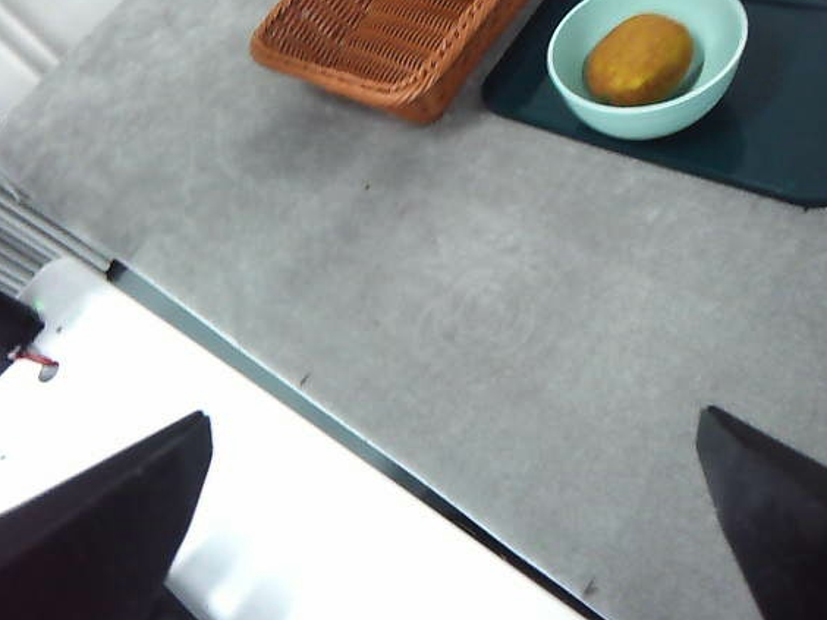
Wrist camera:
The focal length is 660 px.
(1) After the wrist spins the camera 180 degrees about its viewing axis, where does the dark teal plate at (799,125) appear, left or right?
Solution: Left.
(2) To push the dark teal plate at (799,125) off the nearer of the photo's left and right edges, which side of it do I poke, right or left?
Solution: Left.
